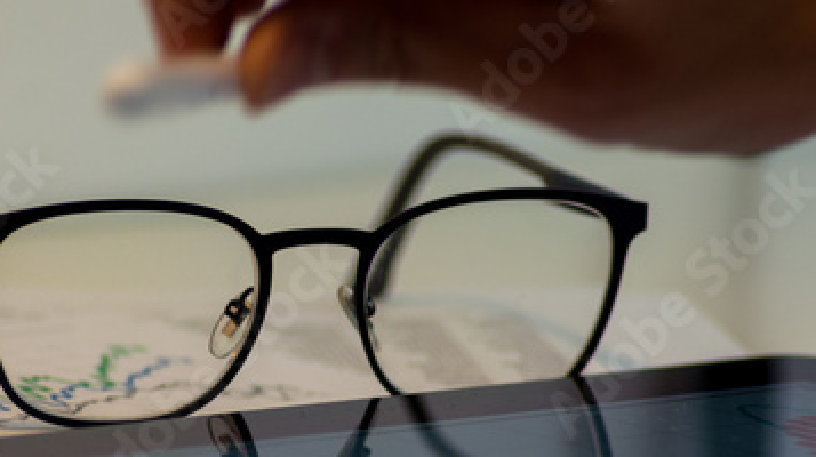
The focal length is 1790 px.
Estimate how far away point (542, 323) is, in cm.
38.1
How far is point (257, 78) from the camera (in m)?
0.360
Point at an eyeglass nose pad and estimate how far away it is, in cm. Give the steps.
Pixel: (232, 325)
Edges: (216, 355), (250, 289)
Size in pixels = sqrt((250 - 216)^2 + (355 - 289)^2) = 74 px
Physical size ≈ 1.4 cm
Distance = focal length * physical size / size in pixels = 1790 * 1.4 / 74 = 33.9 cm
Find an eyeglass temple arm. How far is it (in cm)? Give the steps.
Pixel: (426, 165)
Edges: (378, 225), (536, 158)
Size in pixels = sqrt((536 - 378)^2 + (225 - 158)^2) = 172 px
Physical size ≈ 4.3 cm
Distance = focal length * physical size / size in pixels = 1790 * 4.3 / 172 = 44.8 cm
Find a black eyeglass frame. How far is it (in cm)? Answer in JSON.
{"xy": [264, 245], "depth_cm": 33.7}
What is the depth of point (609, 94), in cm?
39.8
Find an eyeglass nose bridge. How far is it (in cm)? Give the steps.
Pixel: (318, 238)
Edges: (261, 238), (376, 238)
Size in pixels = 376 - 261 = 115 px
Physical size ≈ 2.2 cm
Distance = focal length * physical size / size in pixels = 1790 * 2.2 / 115 = 34.2 cm
